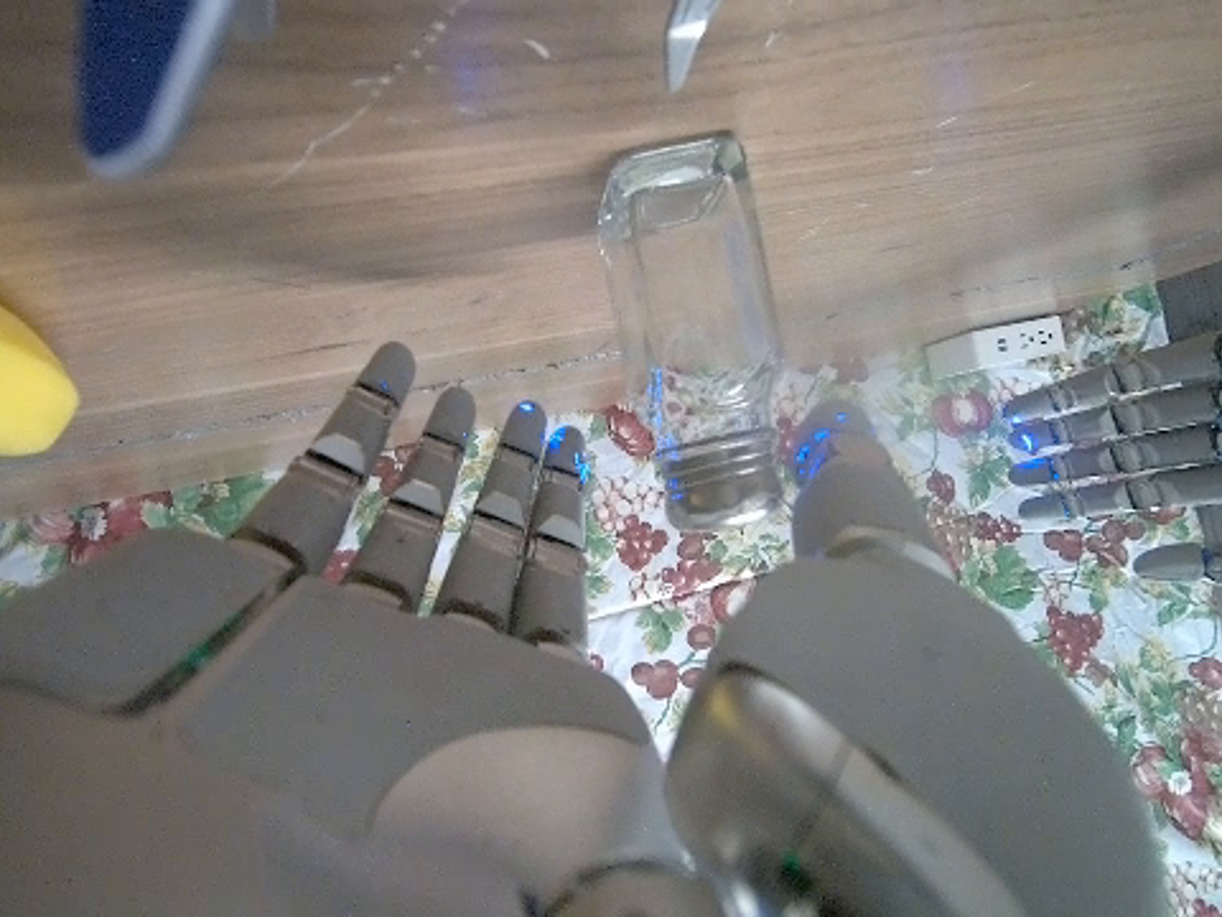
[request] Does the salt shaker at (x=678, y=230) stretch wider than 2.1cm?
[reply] Yes.
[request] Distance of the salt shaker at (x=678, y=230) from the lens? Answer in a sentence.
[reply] The salt shaker at (x=678, y=230) lies at roughly 6.1in from the camera.
